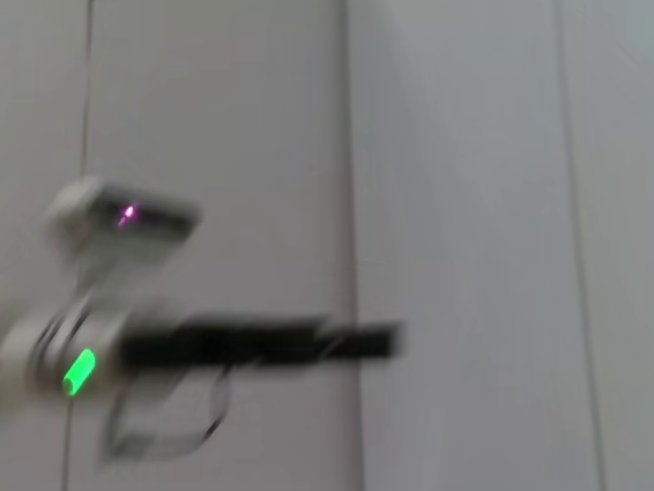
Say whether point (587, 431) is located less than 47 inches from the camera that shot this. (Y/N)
Y
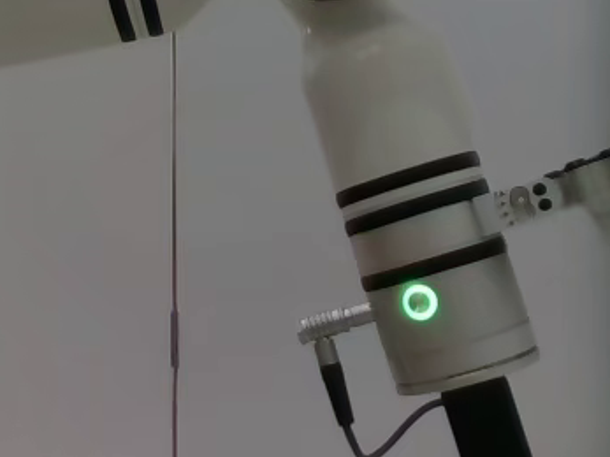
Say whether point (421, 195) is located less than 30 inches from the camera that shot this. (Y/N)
Y
